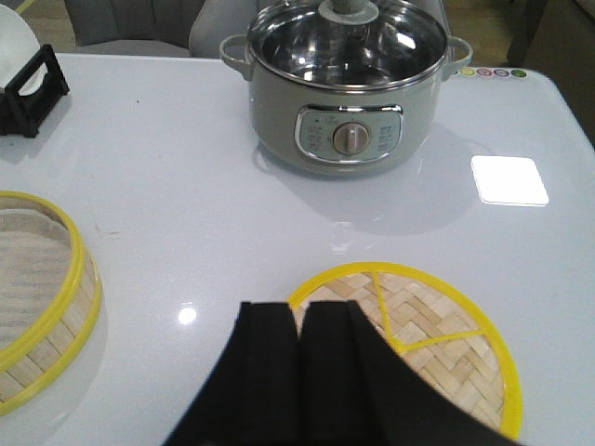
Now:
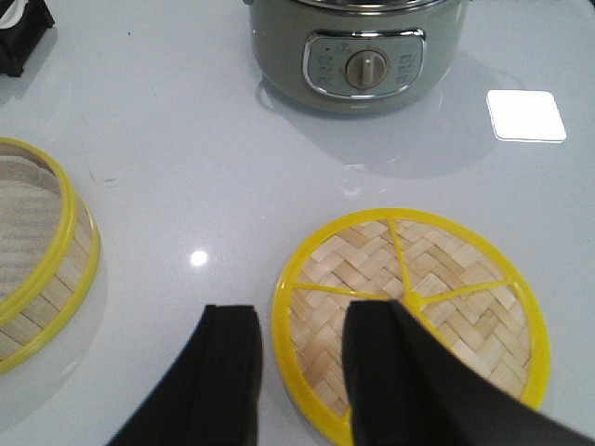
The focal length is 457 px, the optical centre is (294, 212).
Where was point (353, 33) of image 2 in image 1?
[340, 108]
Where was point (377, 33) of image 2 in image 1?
[361, 108]
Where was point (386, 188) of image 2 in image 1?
[370, 244]
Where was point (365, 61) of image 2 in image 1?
[350, 132]
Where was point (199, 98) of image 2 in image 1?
[200, 160]
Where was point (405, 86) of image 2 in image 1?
[386, 153]
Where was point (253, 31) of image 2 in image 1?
[251, 103]
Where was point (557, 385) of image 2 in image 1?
[530, 430]
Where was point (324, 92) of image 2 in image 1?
[314, 157]
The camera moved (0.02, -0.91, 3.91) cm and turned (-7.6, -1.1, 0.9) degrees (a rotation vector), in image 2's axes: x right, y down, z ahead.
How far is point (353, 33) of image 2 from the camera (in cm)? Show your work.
Same point in image 1: (340, 108)
Lens distortion: small
With the camera's turn undone = (340, 108) rotated by (7.6, 1.1, -0.9) degrees = (349, 41)
Parallax in y = 41 - 33 = 8 px, too small to triangulate
Depth by eye ≈ 43.8 cm
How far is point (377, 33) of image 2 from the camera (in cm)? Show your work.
Same point in image 1: (361, 108)
Lens distortion: small
With the camera's turn undone = (361, 108) rotated by (7.6, 1.1, -0.9) degrees = (371, 40)
Parallax in y = 40 - 33 = 7 px, too small to triangulate
Depth by eye ≈ 43.7 cm
